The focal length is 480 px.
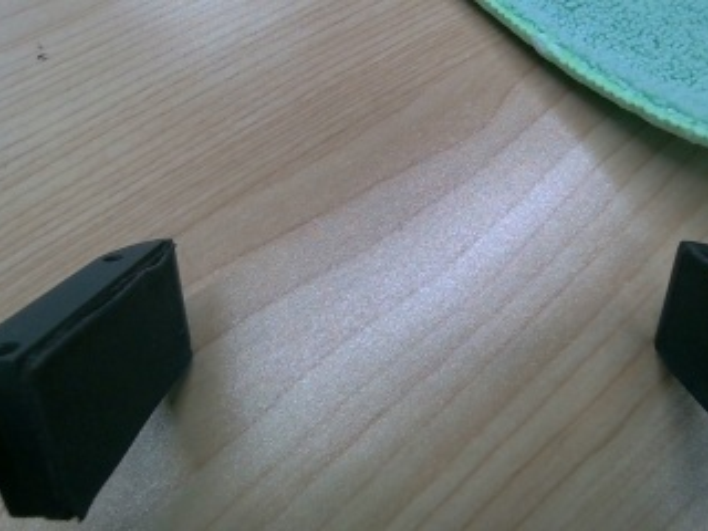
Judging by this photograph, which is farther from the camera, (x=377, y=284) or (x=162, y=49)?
(x=162, y=49)

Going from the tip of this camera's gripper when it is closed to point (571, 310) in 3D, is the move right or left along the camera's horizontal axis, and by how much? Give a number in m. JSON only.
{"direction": "right", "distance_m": 0.027}

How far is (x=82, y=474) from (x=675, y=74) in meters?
0.148

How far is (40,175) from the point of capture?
0.118m

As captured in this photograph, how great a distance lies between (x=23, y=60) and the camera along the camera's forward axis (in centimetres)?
13.2

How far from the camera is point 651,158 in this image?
110 millimetres

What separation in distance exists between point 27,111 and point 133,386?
9.0 cm

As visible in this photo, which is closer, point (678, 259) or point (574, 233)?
point (678, 259)

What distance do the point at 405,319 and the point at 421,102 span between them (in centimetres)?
5.6

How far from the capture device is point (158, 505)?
0.295 feet

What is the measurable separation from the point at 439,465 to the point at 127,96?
11.4 centimetres

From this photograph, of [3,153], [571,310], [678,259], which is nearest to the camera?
[678,259]

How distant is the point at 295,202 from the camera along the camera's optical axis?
0.364ft

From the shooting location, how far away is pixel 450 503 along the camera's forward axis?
3.37 inches

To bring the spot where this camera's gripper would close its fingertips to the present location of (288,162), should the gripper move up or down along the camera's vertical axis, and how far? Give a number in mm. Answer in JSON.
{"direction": "up", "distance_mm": 26}

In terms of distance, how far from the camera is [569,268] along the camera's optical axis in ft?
0.331

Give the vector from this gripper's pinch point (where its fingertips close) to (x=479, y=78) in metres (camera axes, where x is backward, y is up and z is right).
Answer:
(-0.011, 0.050, 0.014)

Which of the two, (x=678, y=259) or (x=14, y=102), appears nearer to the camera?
(x=678, y=259)

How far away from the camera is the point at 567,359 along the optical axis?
0.308 feet

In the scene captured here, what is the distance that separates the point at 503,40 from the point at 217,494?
0.127 m

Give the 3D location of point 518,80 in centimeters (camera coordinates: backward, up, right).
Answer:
(-12.1, 4.8, 4.3)

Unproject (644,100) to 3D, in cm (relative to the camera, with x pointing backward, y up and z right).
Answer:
(-11.0, 4.0, 7.0)

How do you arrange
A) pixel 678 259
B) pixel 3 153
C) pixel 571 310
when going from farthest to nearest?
1. pixel 3 153
2. pixel 571 310
3. pixel 678 259

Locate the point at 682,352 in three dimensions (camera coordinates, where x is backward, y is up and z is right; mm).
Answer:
(-77, -15, 56)

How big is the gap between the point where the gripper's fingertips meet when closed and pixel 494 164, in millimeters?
30

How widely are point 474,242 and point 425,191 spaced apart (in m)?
0.017

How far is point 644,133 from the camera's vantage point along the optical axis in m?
0.112
